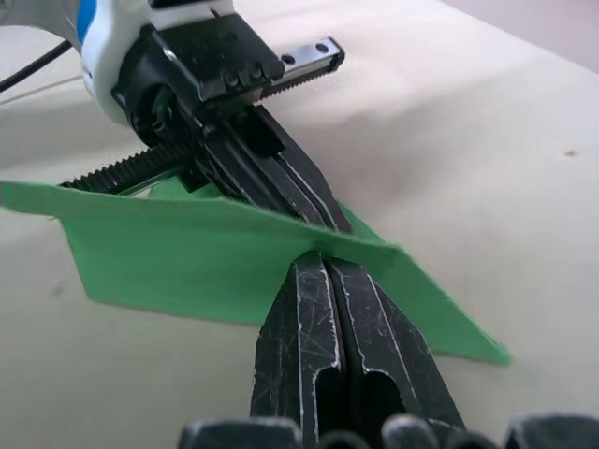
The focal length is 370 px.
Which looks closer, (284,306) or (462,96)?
(284,306)

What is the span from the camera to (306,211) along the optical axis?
12.3 centimetres

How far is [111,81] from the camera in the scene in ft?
0.423

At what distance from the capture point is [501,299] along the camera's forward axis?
0.115 m

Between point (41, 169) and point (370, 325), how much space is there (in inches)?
8.01

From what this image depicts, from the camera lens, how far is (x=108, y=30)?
0.382 ft

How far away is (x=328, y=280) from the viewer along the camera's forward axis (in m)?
0.078

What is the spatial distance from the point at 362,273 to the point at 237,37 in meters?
0.094

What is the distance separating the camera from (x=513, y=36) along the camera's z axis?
231 millimetres

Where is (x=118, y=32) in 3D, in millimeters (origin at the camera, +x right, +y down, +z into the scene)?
(-59, -62, 117)

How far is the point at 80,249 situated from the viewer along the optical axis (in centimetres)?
12.0

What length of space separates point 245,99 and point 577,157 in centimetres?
14.1

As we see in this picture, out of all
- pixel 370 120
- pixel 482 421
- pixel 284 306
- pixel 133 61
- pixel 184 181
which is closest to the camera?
pixel 284 306

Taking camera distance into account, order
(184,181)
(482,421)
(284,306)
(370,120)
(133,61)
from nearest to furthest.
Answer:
1. (284,306)
2. (482,421)
3. (133,61)
4. (184,181)
5. (370,120)

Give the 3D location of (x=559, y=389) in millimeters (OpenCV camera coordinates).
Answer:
(70, 46, 97)

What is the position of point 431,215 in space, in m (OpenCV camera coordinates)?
(0.051, -0.002, 0.141)

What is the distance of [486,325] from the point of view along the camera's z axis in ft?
0.361

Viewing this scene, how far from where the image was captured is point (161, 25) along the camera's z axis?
0.394 ft

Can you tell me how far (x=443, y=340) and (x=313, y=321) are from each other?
63mm

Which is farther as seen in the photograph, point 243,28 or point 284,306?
point 243,28

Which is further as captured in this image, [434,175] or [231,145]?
[434,175]

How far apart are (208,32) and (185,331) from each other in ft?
0.333
